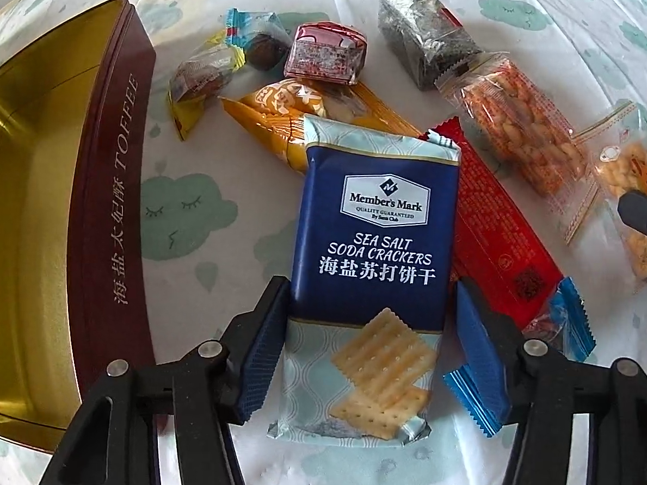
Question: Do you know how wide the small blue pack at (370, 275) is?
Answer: 5.3cm

